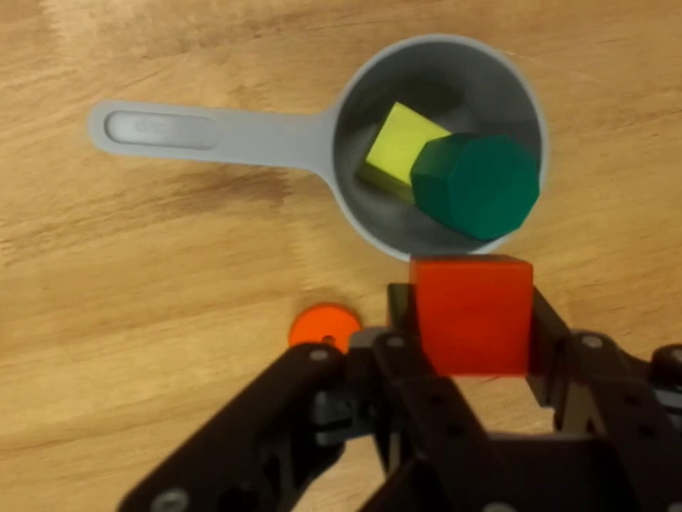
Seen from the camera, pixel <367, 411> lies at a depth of 4.7 in.
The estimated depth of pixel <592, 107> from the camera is 10.2 in.
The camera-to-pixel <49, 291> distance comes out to 9.9 in.
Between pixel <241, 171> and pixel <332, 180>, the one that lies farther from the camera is pixel <241, 171>.
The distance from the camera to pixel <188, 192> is 9.9 in.
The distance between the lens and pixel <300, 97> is 9.7 in.
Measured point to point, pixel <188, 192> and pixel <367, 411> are 6.5 in apart.
